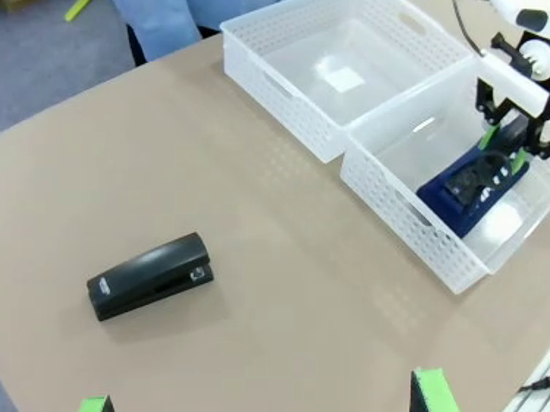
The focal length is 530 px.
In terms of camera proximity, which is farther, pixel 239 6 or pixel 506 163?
pixel 239 6

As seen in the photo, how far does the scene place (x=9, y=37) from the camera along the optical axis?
6.603ft

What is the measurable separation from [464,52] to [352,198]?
0.968 ft

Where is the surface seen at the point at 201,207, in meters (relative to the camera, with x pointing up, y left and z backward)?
(-0.001, 0.078, -0.566)

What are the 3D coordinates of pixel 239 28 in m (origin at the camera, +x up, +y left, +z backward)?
(0.226, 0.042, -0.653)

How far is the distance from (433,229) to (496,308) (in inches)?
5.19

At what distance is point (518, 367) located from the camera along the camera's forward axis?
0.523 meters

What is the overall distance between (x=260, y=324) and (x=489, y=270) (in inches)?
9.09

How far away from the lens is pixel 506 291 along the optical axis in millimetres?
577

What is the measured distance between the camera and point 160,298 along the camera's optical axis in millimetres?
494

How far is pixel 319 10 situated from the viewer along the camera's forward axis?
739 mm

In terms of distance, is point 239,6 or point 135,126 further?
point 239,6

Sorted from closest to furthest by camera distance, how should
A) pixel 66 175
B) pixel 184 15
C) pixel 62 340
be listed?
pixel 62 340, pixel 66 175, pixel 184 15

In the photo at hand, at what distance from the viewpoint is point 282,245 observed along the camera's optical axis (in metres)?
0.556

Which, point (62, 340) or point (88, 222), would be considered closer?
point (62, 340)

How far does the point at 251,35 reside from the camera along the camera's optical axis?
67.6 cm

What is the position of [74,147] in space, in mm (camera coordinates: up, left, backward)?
(71, 231, -584)

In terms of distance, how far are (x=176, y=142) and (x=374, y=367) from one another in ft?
1.091

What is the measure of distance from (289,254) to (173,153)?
179 mm

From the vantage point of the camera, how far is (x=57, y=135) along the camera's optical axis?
1.931 ft

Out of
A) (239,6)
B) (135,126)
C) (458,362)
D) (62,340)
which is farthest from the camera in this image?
(239,6)

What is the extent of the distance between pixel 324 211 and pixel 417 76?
12.00 inches

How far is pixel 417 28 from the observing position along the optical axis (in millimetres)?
750
